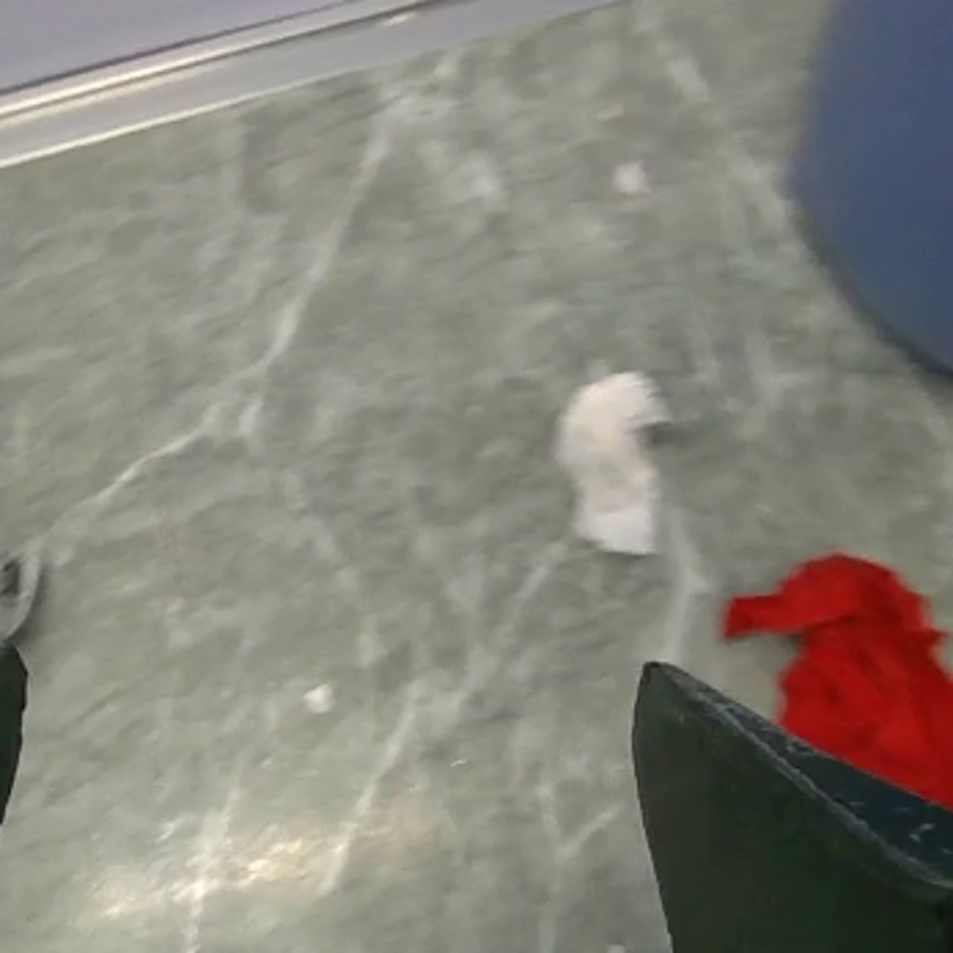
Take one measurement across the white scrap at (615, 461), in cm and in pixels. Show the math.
True span: about 3.6 cm
Endpoints: (557, 457), (653, 464)
Apparent span = sqrt((653 - 557)^2 + (464 - 457)^2) = 96 px
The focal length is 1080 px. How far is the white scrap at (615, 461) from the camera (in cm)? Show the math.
Distance = focal length * true span / apparent span = 1080 * 3.6 / 96 = 40.5 cm
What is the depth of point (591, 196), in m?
0.450
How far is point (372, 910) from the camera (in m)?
0.375
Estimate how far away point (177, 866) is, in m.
0.385
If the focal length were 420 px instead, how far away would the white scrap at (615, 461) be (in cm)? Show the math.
Distance = focal length * true span / apparent span = 420 * 3.6 / 96 = 15.8 cm
